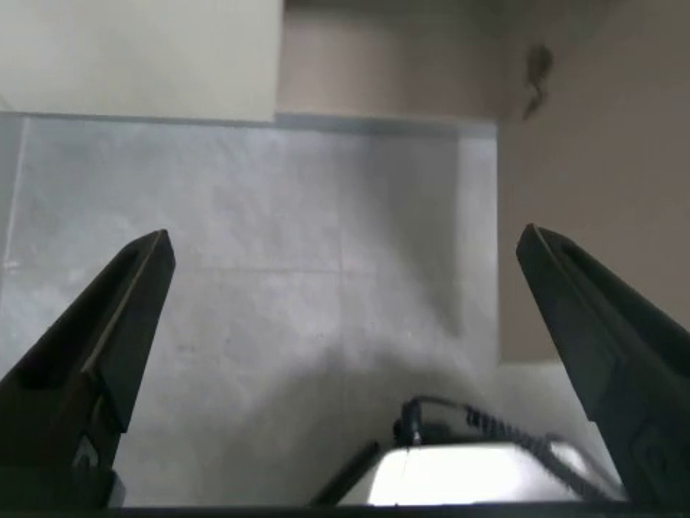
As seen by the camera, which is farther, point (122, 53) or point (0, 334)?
point (0, 334)

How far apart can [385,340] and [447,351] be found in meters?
0.111

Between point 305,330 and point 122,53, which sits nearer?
point 122,53

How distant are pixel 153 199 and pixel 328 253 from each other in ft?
0.993

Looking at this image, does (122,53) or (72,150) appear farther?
(72,150)

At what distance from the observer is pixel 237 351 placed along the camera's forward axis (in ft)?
2.435

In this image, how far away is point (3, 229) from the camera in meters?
0.702

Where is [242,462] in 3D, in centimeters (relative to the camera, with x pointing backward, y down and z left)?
(-73.0, 32.4, 16.4)

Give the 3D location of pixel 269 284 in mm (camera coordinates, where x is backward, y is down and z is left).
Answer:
(-768, 42, 125)

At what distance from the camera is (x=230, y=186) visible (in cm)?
77.5

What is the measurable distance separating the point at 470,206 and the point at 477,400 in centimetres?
33.7

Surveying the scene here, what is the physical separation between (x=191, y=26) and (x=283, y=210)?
363mm

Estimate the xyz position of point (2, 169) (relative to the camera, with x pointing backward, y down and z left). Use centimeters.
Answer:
(-67.4, -13.6, 51.9)

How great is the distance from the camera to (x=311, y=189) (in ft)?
2.630

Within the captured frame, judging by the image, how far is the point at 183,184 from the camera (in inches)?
29.95

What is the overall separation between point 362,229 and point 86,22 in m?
0.496

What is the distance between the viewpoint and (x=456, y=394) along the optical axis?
802 mm

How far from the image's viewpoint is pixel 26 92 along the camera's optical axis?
553 mm

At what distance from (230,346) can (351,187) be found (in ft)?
1.096

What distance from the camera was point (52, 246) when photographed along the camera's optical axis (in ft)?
2.346

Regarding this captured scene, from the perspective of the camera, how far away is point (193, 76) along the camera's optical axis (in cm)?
54.9
